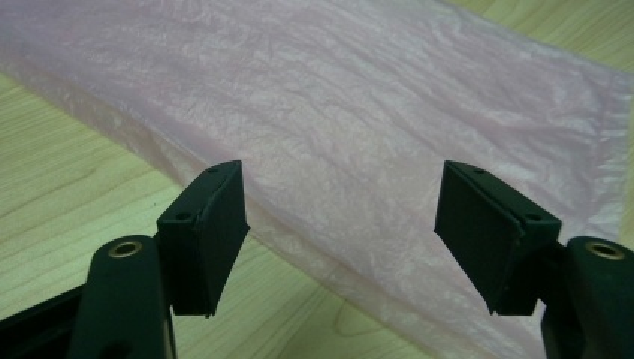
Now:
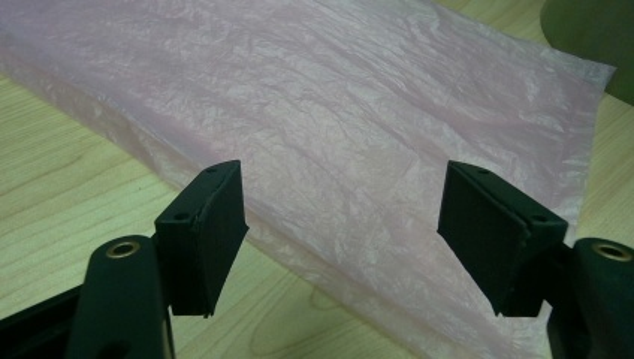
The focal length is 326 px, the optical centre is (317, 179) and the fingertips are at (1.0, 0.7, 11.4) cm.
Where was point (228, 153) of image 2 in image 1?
[254, 162]
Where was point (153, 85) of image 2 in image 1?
[173, 92]
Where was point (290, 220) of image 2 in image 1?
[324, 234]
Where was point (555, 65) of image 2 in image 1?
[580, 68]
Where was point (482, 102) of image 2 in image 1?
[509, 106]
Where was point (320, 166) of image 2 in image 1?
[350, 175]
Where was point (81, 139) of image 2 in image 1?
[94, 152]
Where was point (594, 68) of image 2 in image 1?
[620, 70]
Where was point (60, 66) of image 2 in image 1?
[79, 75]
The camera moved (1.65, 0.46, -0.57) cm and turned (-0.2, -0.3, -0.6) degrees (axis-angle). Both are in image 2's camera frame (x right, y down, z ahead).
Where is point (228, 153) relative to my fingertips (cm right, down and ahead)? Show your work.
In image 1: (254, 162)
Lens distortion: small
Without the rotation = (254, 162) rotated by (0.2, 0.3, 0.6) degrees = (256, 160)
Shift in x = 256 − 228 = 28 px
Pixels from centre = 256 − 317 = -61 px
Depth = (focal length × move right − pixels from centre × move ahead) ÷ shift = (326 × 1.65 − (-61) × (-0.57)) ÷ 28 = (537.9 − 34.77) ÷ 28 = 503.13 ÷ 28 = 18.0 cm
Right of the camera = (x − centre x) × depth ÷ focal length = (228 − 317) × 18.0 ÷ 326 = -4.9 cm
Down from the camera = (y − centre y) × depth ÷ focal length = (153 − 179) × 18.0 ÷ 326 = -1.4 cm
Offset = (right, down, depth) − fingertips = (-4.9, -1.4, 18.0) − (1.0, 0.7, 11.4) = (-5.9, -2.1, 6.6) cm
Would the fingertips close on that exact spot? no
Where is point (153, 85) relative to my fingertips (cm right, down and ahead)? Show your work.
In image 1: (173, 92)
Lens distortion: small
Without the rotation = (173, 92) rotated by (0.2, 0.3, 0.6) degrees = (176, 89)
Shift in x = 176 − 153 = 23 px
Pixels from centre = 176 − 317 = -141 px
Depth = (focal length × move right − pixels from centre × move ahead) ÷ shift = (326 × 1.65 − (-141) × (-0.57)) ÷ 23 = (537.9 − 80.37) ÷ 23 = 457.53 ÷ 23 = 19.9 cm
Right of the camera = (x − centre x) × depth ÷ focal length = (153 − 317) × 19.9 ÷ 326 = -10.0 cm
Down from the camera = (y − centre y) × depth ÷ focal length = (85 − 179) × 19.9 ÷ 326 = -5.7 cm
Offset = (right, down, depth) − fingertips = (-10.0, -5.7, 19.9) − (1.0, 0.7, 11.4) = (-11.0, -6.4, 8.5) cm
Would the fingertips close on that exact spot? no
